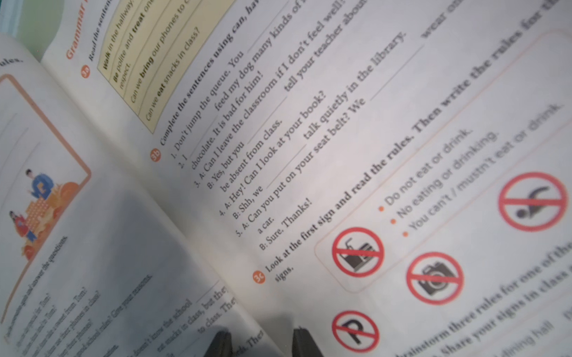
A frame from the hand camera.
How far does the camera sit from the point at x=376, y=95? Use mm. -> 85
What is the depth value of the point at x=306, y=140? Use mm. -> 91
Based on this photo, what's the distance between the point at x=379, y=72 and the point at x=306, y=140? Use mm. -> 32
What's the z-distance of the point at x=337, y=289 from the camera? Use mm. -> 94
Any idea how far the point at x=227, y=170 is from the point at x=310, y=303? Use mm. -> 63
